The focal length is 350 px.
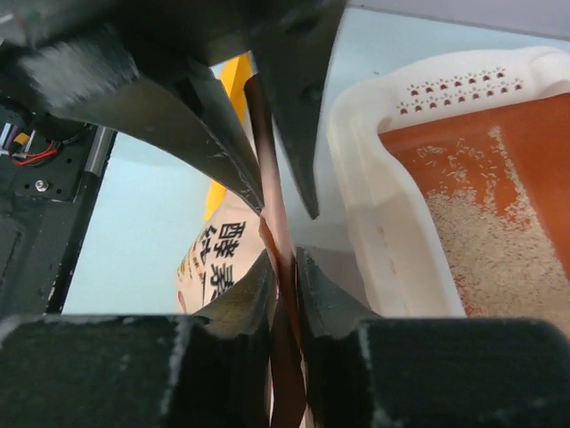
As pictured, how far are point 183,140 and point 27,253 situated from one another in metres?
0.412

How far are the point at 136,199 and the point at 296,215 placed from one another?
0.198 m

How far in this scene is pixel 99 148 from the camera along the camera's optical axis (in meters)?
0.444

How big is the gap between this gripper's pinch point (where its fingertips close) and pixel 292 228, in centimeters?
27.4

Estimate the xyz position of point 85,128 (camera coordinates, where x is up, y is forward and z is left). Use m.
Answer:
(0.111, 0.437, 0.259)

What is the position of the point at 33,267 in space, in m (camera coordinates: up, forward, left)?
(-0.059, 0.403, 0.299)

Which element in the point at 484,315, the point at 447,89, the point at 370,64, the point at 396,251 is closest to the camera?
the point at 396,251

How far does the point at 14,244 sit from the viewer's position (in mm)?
408

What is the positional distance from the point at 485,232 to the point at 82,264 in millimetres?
485

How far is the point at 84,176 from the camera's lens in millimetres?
434

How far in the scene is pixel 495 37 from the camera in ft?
1.669

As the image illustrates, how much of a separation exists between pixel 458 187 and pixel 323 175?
169 mm

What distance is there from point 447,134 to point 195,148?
421 mm

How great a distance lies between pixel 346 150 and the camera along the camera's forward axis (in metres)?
0.329

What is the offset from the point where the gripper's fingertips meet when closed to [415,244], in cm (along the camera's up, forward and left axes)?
(-0.5, 11.7, -9.8)

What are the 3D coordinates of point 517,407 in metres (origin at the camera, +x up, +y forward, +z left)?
(-0.016, 0.030, -0.020)

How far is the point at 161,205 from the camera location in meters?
0.428

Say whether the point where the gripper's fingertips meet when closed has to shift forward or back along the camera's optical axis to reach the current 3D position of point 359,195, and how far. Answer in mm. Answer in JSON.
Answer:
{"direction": "forward", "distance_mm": 170}

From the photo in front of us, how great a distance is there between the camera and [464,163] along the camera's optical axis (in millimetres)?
443

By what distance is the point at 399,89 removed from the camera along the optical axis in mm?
349

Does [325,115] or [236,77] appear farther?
[325,115]

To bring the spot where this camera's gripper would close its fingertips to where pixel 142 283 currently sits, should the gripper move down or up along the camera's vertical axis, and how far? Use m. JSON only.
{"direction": "down", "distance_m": 0.062}

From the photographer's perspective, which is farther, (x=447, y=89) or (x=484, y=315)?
(x=484, y=315)

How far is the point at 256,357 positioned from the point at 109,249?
0.400 meters

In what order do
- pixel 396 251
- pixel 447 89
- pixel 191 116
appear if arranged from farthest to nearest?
1. pixel 447 89
2. pixel 396 251
3. pixel 191 116

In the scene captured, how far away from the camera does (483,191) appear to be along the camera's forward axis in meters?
0.434

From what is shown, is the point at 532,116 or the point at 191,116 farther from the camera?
the point at 532,116
